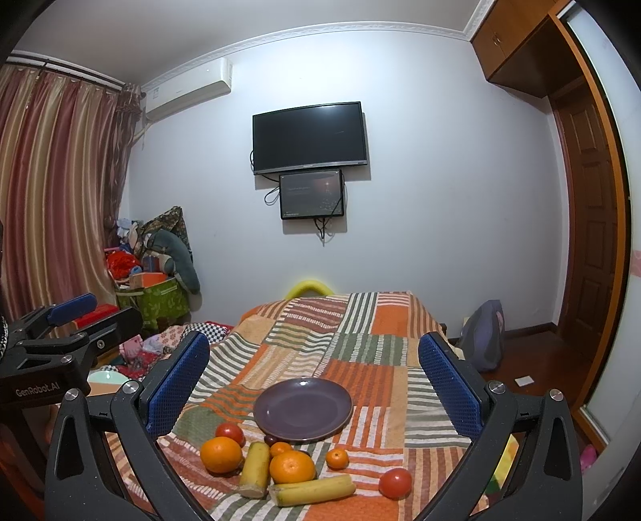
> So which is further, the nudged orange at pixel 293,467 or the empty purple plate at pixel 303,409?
The empty purple plate, by depth.
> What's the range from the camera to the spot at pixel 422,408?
15.5 inches from the camera.
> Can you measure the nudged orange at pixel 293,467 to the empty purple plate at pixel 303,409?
Close to 7.2 inches.
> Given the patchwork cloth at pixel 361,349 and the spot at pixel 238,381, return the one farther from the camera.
The patchwork cloth at pixel 361,349.
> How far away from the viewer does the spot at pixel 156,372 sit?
That's 2.9 inches.
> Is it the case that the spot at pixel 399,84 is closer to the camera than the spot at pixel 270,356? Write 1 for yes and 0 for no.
0
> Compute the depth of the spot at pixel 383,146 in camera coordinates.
55.5 inches or so.
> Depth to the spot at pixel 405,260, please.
Close to 59.9 inches.
